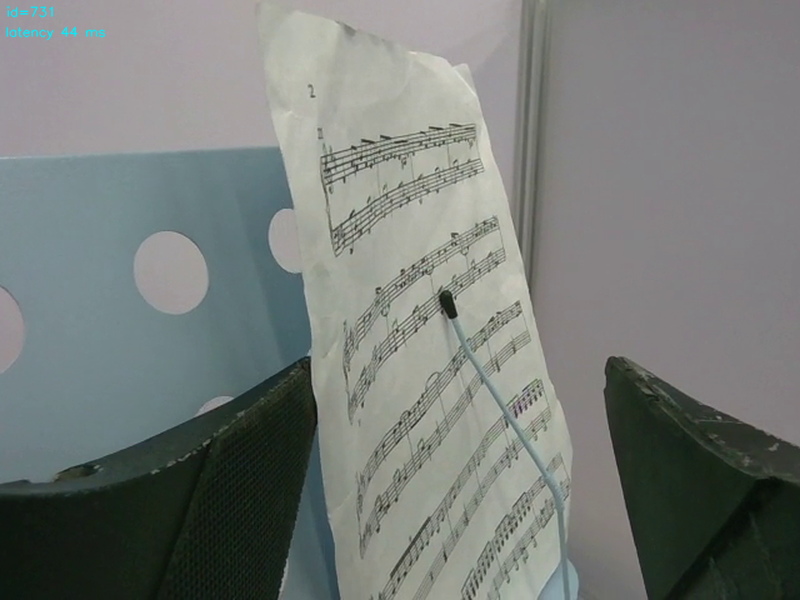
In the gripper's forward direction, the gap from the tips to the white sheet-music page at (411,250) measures 3in.
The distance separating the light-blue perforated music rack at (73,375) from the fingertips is 4in.
